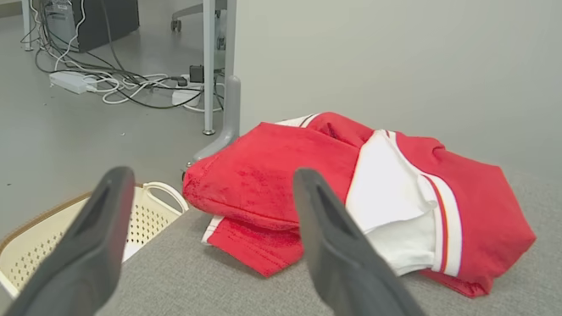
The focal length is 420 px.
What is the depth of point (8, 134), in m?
1.253
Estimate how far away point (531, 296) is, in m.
0.285
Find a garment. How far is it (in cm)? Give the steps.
Location: (428, 200)
Opposite edges: (184, 183), (523, 216)
Size in the image = sqrt((523 - 184)^2 + (216 - 183)^2) = 341 px
True size: about 25.1 cm
Distance from the camera = focal length * true size / size in the image = 420 * 25.1 / 341 = 30.9 cm
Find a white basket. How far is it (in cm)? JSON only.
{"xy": [25, 246], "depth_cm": 64.9}
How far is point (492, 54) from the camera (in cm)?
66.7
